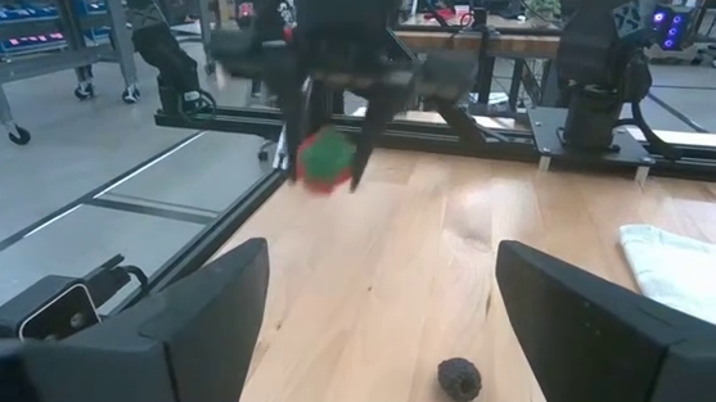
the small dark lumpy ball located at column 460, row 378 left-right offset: Right: 5.4 cm.
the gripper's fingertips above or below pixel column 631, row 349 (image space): Above.
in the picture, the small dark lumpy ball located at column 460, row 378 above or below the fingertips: Below.
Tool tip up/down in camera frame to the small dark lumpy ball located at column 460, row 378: Down.
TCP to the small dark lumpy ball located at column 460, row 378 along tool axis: 8.3 cm.
